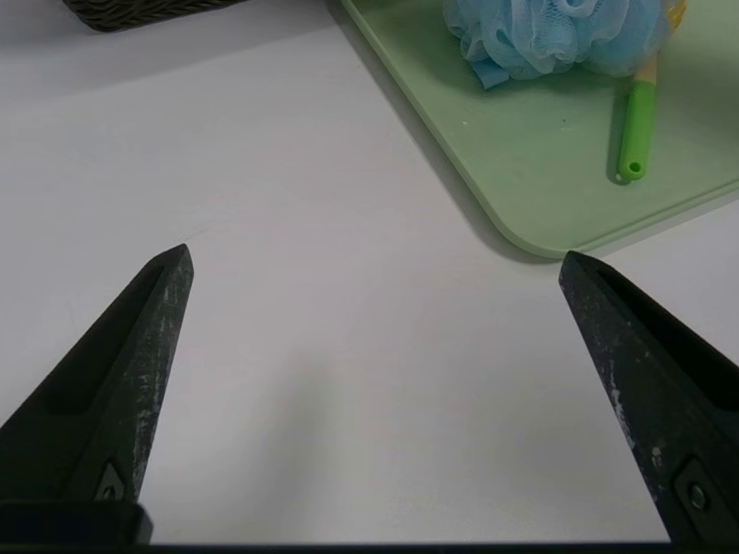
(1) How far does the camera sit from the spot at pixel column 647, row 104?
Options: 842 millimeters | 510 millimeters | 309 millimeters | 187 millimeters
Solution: 309 millimeters
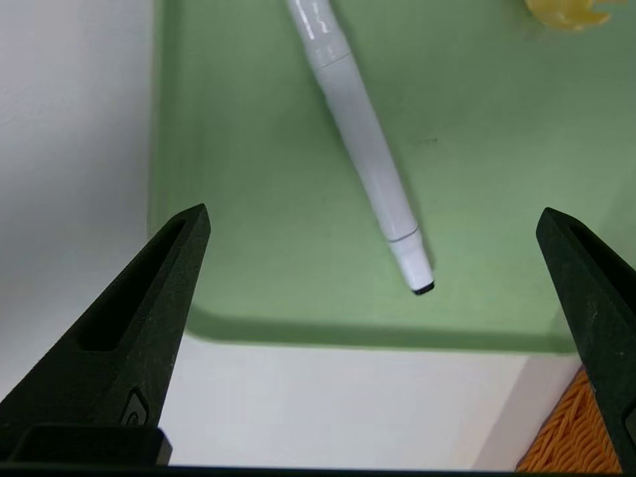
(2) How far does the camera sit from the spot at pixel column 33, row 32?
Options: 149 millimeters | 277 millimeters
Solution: 149 millimeters
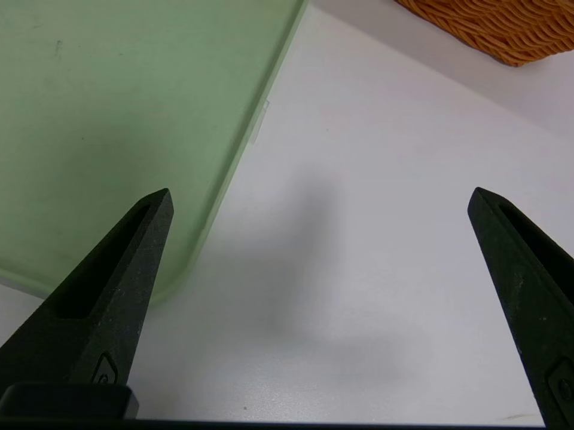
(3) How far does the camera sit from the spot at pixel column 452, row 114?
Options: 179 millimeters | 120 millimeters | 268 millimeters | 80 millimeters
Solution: 268 millimeters
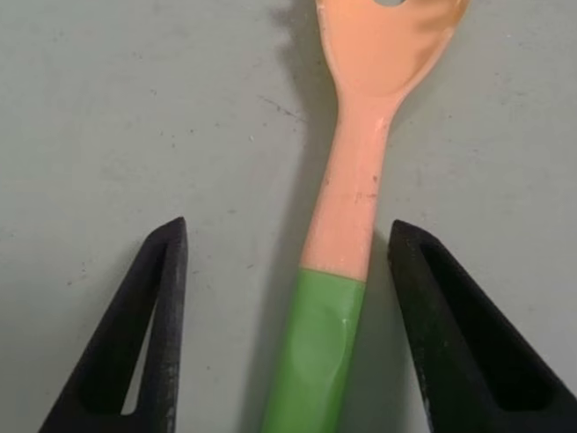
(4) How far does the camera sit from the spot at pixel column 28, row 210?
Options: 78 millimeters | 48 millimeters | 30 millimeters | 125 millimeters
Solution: 125 millimeters
